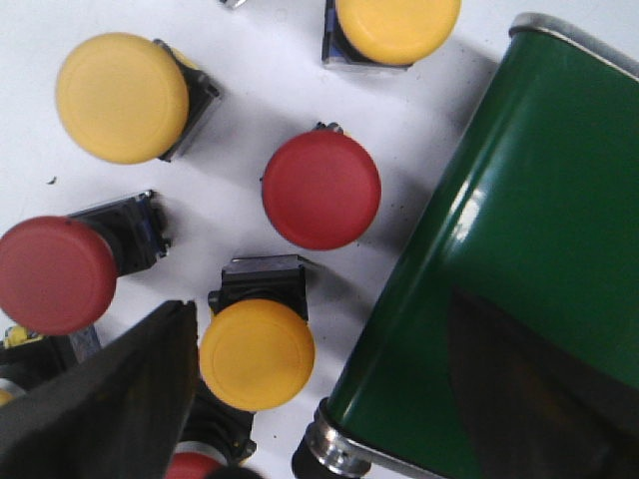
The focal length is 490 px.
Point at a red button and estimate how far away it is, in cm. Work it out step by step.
Location: (321, 191)
Edges: (278, 148), (363, 233)
Apparent size = √((363 − 278)² + (233 − 148)²) = 120 px
Actual size ≈ 3.8 cm
Distance = focal length × actual size ÷ apparent size = 490 × 3.8 ÷ 120 = 15.5 cm
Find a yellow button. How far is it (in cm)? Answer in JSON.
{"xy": [257, 353], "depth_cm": 16.2}
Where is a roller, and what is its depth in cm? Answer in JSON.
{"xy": [344, 454], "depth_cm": 17.5}
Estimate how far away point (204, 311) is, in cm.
23.8
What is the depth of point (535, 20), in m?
0.16
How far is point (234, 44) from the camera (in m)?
0.22
